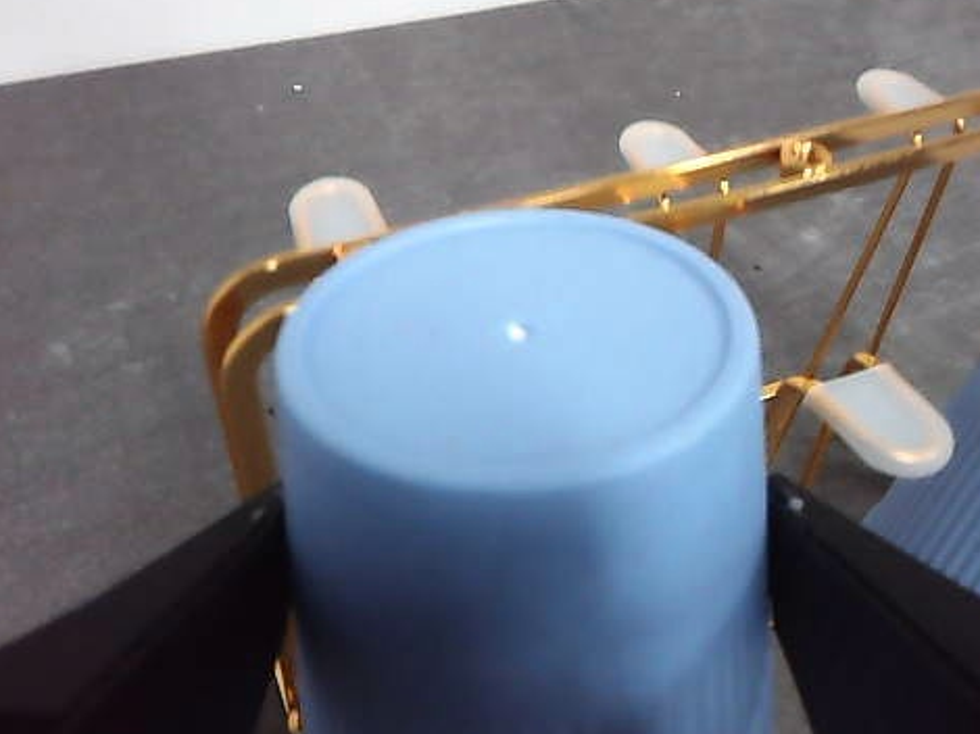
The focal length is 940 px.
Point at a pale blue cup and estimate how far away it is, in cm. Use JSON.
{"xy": [520, 413], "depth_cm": 9.2}
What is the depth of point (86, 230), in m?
0.44
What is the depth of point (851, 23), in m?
0.64
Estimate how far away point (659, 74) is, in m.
0.58
